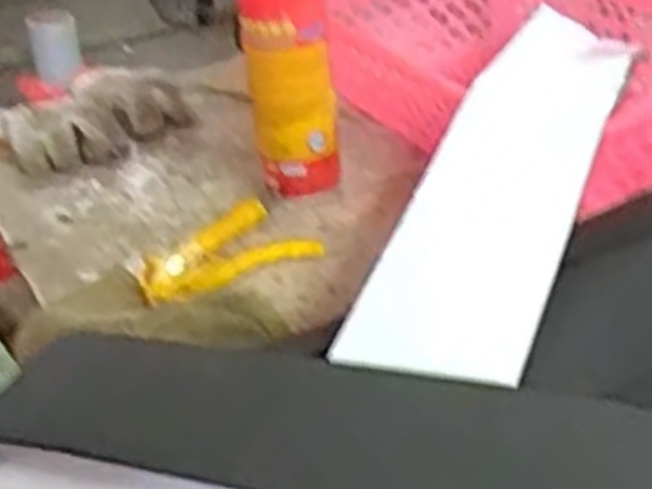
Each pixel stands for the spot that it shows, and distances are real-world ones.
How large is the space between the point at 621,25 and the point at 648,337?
0.49 metres

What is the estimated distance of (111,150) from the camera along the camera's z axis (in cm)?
88.4

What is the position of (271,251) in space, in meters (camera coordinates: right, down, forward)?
(-0.038, 0.006, 0.714)

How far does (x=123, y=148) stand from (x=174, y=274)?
0.24 meters

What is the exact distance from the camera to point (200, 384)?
0.49 meters

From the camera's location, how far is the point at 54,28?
1.97m

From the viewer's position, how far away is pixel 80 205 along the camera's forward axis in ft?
2.71

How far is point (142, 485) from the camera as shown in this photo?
0.45 m

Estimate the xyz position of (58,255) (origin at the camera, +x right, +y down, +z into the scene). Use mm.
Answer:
(-197, 10, 760)

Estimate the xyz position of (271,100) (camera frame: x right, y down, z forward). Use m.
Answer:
(-0.038, -0.102, 0.745)

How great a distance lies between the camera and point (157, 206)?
805 mm

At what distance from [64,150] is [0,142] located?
0.07m

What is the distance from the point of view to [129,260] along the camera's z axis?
2.446ft

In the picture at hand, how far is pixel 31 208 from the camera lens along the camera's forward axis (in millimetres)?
833

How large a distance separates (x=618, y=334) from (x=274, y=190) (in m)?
0.36

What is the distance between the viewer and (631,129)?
693mm

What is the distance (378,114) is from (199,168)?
18.7 cm
